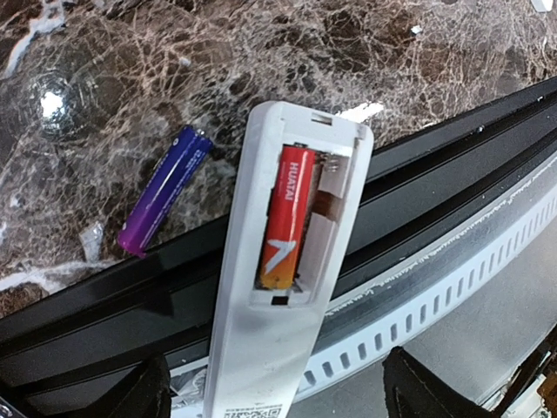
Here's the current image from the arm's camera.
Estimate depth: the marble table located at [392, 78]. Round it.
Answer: It's about 10 cm away.
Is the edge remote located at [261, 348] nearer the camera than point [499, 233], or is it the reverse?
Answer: The edge remote located at [261, 348], I think.
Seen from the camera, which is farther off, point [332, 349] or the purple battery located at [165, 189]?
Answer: Point [332, 349], by depth.
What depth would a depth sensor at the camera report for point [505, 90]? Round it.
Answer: I'd say 12 cm.
